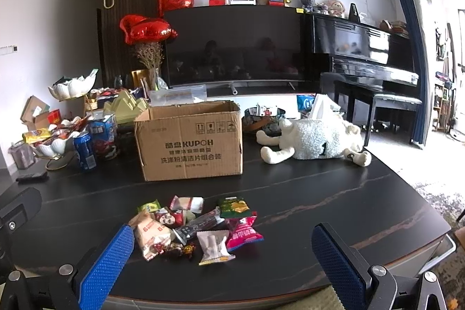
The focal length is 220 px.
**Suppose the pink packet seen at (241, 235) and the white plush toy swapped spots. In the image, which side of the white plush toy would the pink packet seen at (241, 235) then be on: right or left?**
right

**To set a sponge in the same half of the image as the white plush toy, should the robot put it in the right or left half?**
right

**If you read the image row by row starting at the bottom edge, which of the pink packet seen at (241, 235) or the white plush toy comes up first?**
the pink packet

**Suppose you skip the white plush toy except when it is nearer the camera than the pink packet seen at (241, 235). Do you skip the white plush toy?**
yes

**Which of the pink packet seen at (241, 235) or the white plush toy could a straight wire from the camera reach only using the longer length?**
the white plush toy

